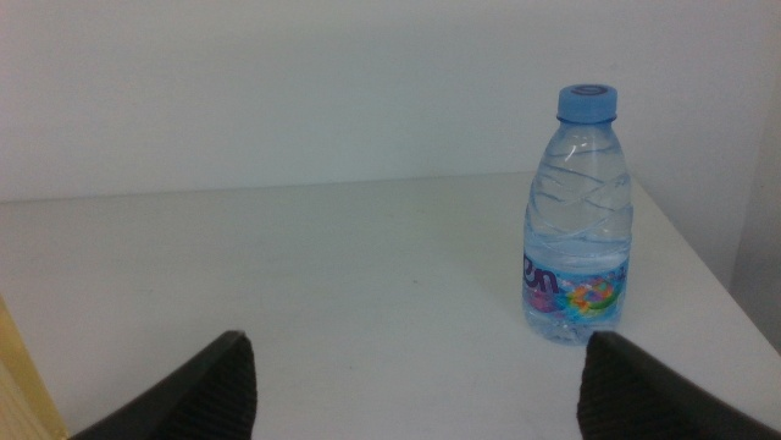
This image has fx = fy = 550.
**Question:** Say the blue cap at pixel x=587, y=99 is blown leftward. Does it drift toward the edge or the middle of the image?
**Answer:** the middle

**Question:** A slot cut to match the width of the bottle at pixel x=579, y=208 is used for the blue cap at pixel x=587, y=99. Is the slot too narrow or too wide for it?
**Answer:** too wide

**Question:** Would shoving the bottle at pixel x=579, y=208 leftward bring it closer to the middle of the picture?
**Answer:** yes

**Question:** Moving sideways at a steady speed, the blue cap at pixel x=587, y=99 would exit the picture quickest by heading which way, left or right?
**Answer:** right

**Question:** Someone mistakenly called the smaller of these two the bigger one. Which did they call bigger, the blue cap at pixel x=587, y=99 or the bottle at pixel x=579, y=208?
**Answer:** the blue cap

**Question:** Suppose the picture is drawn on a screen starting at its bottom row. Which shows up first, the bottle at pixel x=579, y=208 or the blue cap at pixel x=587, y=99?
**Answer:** the bottle

